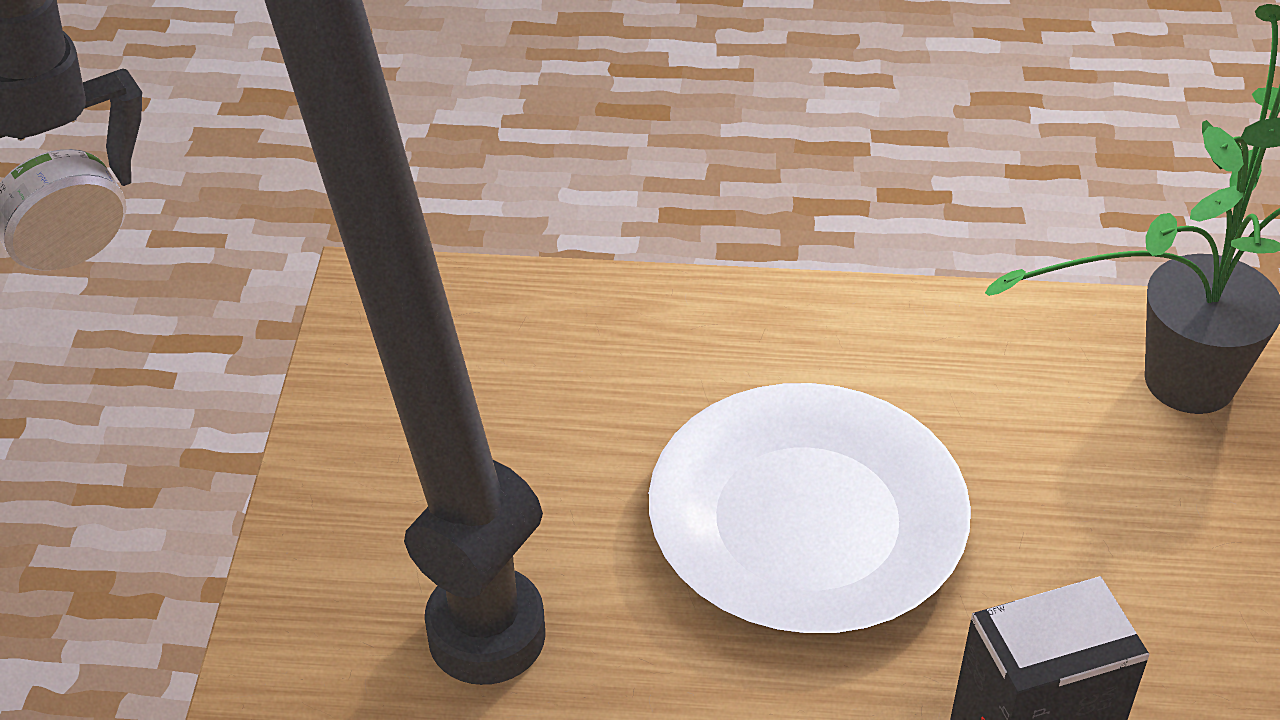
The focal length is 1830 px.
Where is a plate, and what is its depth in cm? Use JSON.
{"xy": [809, 508], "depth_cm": 135.8}
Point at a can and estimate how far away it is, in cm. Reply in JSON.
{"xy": [59, 209], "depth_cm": 121.2}
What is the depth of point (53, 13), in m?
1.090
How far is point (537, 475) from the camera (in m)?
1.388
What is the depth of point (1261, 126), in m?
1.202
